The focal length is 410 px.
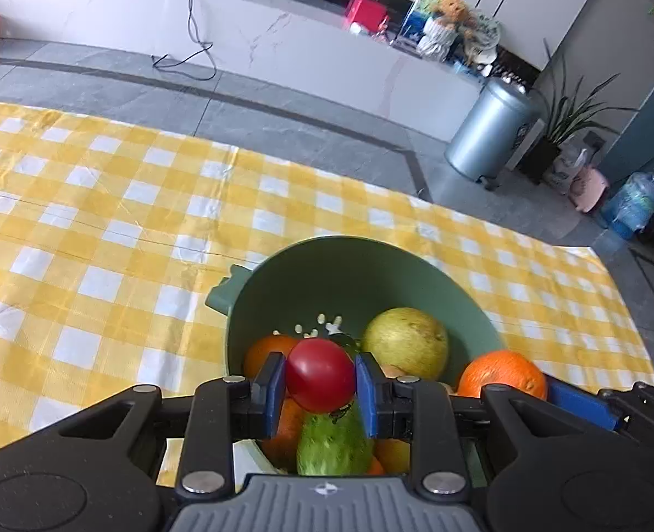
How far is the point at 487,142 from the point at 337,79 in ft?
2.046

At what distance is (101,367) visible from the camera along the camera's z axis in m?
0.234

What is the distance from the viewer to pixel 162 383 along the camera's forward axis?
0.802ft

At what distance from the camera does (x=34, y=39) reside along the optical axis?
115.2 centimetres

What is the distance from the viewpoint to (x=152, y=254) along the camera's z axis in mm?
306

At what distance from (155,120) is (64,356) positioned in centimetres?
104.1

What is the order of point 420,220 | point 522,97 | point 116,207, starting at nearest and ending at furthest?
point 116,207 → point 420,220 → point 522,97

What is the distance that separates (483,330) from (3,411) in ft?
1.090

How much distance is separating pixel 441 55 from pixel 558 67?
669 millimetres

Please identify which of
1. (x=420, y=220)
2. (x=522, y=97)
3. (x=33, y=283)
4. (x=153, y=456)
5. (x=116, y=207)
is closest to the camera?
(x=153, y=456)

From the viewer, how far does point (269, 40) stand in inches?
52.41

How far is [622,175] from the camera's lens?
6.793ft

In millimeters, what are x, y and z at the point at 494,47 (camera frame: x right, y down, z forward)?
(737, -956, 1507)

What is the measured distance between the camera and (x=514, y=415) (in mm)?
79

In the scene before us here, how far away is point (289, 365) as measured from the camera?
0.147 meters

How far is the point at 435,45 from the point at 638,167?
1679 mm

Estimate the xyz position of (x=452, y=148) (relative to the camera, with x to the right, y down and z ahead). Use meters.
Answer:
(0.505, -0.474, 1.556)

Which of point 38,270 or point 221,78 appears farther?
point 221,78

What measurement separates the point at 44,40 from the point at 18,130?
1388 millimetres

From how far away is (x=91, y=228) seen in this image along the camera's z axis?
29.7cm

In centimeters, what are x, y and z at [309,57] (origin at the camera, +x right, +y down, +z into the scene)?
(-6.6, -77.7, 139.2)

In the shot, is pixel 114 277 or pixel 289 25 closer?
pixel 114 277
